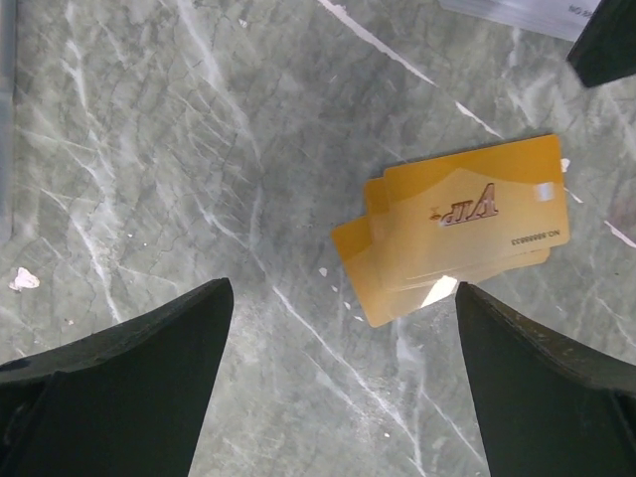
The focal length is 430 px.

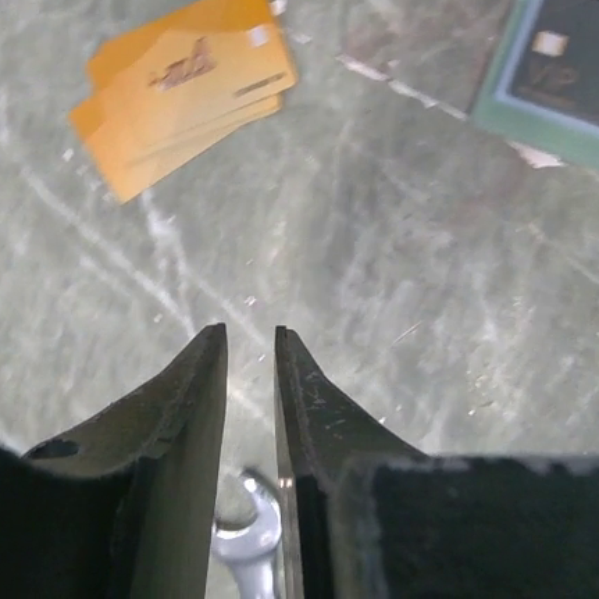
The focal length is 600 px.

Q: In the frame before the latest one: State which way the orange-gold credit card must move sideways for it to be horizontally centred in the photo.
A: left
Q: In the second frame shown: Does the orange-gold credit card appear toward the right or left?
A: left
